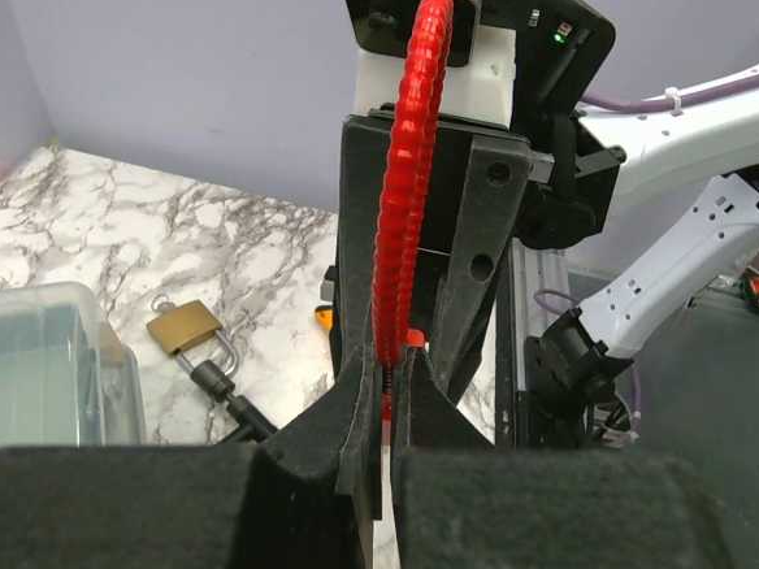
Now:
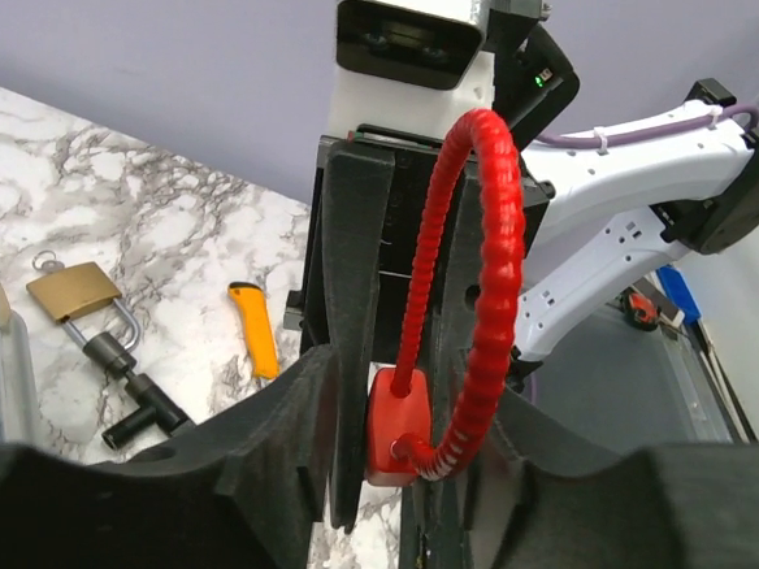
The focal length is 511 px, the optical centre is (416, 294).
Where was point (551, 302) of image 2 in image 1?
[638, 291]
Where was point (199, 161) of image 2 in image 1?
[286, 200]
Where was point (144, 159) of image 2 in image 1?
[239, 204]
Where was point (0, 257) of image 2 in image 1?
[127, 303]
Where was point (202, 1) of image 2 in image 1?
[270, 56]
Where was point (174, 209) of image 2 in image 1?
[266, 246]
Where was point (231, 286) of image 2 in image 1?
[317, 310]
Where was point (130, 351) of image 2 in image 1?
[230, 376]
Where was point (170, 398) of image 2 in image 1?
[265, 416]
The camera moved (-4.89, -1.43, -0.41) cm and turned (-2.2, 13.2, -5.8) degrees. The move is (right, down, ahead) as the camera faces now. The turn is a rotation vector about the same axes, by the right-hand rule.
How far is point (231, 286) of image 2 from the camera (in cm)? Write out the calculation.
In image 1: (317, 310)
Lens distortion: small
Without the rotation = (317, 310) rotated by (2.2, -13.2, 5.8) degrees = (187, 274)
Parallax in x = 187 - 231 = -44 px
Pixels from centre = 187 - 416 = -229 px
Depth = (focal length * move right - pixels from centre * move ahead) / parallax = (511 * (-4.89) - (-229) * (-0.41)) / (-44) = (-2498.79 - 93.89) / (-44) = -2592.68 / (-44) = 58.9 cm
